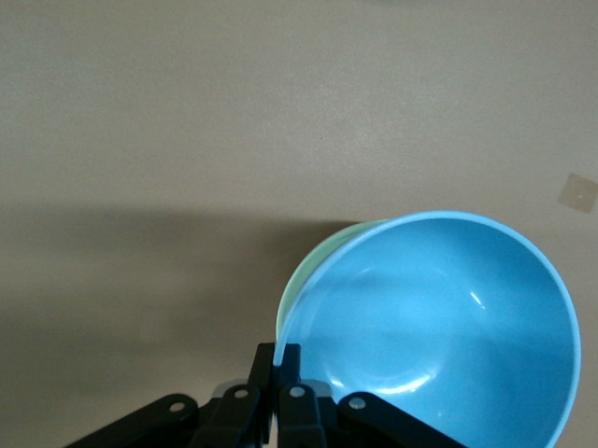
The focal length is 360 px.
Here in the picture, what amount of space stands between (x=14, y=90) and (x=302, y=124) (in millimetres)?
182

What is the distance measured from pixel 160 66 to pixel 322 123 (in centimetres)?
11.1

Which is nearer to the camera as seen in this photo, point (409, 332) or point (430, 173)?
point (409, 332)

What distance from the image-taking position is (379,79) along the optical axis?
0.798 ft

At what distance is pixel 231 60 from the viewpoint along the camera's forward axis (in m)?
0.23

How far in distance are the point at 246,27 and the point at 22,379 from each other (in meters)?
0.29

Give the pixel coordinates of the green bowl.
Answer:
[304, 269]

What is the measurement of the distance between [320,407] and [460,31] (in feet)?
0.82

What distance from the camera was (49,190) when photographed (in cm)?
23.9

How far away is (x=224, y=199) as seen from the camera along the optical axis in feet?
0.82

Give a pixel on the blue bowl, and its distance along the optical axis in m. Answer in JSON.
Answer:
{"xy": [438, 327], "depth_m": 0.190}

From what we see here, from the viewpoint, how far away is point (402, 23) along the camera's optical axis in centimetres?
23.8

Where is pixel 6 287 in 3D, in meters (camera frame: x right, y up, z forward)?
(-0.205, -0.041, 0.249)

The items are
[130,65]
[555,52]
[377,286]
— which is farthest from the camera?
[555,52]

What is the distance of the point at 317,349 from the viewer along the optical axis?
0.18 metres

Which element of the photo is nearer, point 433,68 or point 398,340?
point 398,340

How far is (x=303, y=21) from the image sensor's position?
0.23m

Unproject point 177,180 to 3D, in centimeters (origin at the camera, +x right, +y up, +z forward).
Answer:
(-8.5, 3.2, 24.5)

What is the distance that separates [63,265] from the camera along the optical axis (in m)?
0.25
